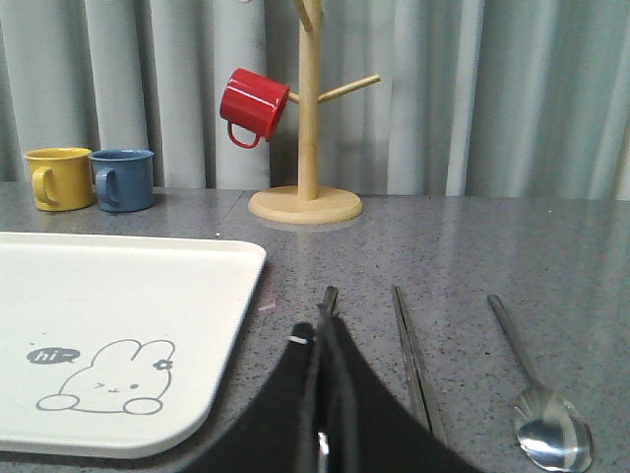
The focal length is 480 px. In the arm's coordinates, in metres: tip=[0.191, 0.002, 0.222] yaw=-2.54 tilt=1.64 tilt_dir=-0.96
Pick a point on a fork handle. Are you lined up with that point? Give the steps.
Fork handle: pixel (330, 296)
Going straight down, the gripper lands: below the image
Offset right in the image ≈ 0.005 m
Offset up in the image ≈ 0.255 m
Image right, in the arm's axes = (cos(yaw), sin(yaw)) = (cos(-2.54), sin(-2.54)) = (-0.824, -0.566)
Image up, in the arm's axes = (-sin(yaw), cos(yaw)) = (0.566, -0.824)
Move = offset right × image right + offset up × image up = 0.005 × (-0.824, -0.566) + 0.255 × (0.566, -0.824) = (0.140, -0.213) m
Target = tip + move = (0.191, 0.002) + (0.140, -0.213) = (0.331, -0.211) m
Length of the move = √(0.140² + (-0.213)²) = 0.255 m
Lined up (within 0.02 m)? 0.255 ≥ 0.02, so no
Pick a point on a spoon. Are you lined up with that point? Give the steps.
Spoon: pixel (538, 404)
Going straight down, the gripper lands: below the image
Offset right in the image ≈ 0.117 m
Offset up in the image ≈ 0.130 m
Image right, in the arm's axes = (cos(yaw), sin(yaw)) = (cos(-2.54), sin(-2.54)) = (-0.824, -0.566)
Image up, in the arm's axes = (-sin(yaw), cos(yaw)) = (0.566, -0.824)
Move = offset right × image right + offset up × image up = 0.117 × (-0.824, -0.566) + 0.130 × (0.566, -0.824) = (-0.023, -0.173) m
Target = tip + move = (0.191, 0.002) + (-0.023, -0.173) = (0.168, -0.171) m
Length of the move = √((-0.023)² + (-0.173)²) = 0.175 m
Lined up (within 0.02 m)? 0.175 ≥ 0.02, so no
